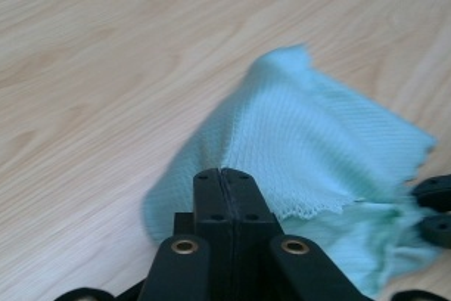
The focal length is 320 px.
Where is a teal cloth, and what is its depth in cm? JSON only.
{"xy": [330, 152], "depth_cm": 17.8}
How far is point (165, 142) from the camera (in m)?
0.202
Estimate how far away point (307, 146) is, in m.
0.171
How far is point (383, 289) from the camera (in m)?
0.154
